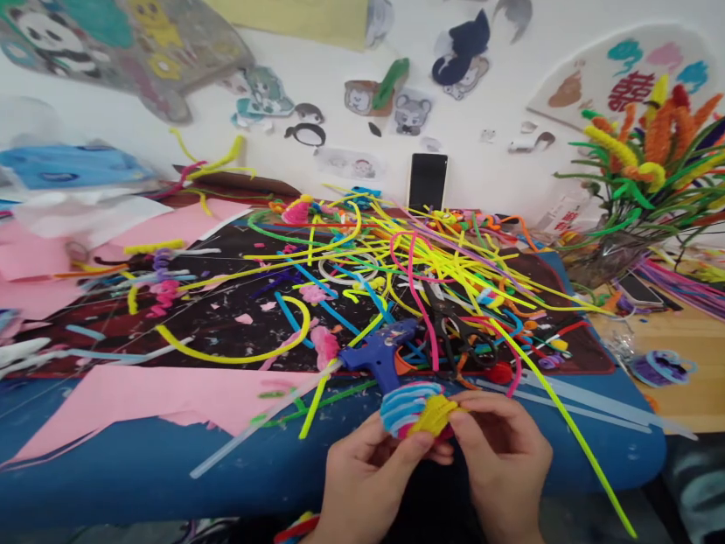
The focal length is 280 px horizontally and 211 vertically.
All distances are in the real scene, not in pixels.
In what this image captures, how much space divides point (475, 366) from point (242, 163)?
0.636 metres

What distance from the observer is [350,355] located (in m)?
0.285

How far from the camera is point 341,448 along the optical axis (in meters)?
0.199

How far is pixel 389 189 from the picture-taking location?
58.9 cm

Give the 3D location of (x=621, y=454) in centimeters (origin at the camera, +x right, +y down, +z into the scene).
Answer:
(27.7, 26.0, 24.9)

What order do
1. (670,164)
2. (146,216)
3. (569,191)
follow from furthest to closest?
(569,191) > (146,216) > (670,164)

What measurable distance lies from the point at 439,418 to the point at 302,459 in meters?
0.139

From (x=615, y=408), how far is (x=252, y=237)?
561 mm

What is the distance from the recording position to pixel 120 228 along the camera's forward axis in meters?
0.429

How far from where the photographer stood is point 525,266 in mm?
453

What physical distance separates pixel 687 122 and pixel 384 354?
47.4 centimetres

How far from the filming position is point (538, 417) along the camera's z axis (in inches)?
10.40

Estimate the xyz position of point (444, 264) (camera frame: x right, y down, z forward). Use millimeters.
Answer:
(135, -16, 432)

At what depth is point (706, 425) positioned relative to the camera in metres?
0.299

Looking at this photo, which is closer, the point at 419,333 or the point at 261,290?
the point at 419,333

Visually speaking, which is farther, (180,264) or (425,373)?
(180,264)

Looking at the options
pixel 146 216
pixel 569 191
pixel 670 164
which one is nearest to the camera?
pixel 670 164

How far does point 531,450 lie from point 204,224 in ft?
1.728

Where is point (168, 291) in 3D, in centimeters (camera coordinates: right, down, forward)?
(-21.9, 3.1, 36.0)

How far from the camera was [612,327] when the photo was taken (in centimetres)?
41.0

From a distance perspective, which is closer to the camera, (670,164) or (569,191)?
(670,164)

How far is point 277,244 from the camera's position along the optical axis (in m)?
0.452

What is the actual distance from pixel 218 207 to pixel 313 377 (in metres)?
0.412
